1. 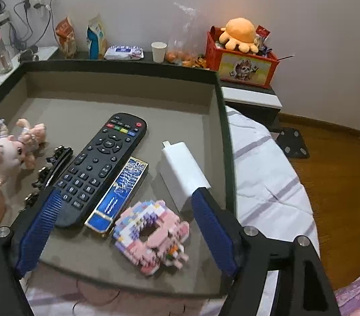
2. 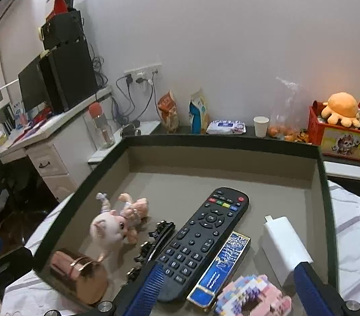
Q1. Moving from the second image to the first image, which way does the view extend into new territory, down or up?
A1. Down.

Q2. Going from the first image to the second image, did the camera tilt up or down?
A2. Up.

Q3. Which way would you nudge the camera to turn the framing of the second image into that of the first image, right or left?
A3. Right.

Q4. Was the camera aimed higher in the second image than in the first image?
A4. Yes.

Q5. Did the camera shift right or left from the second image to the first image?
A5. Right.

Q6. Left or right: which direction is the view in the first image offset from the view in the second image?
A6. Right.

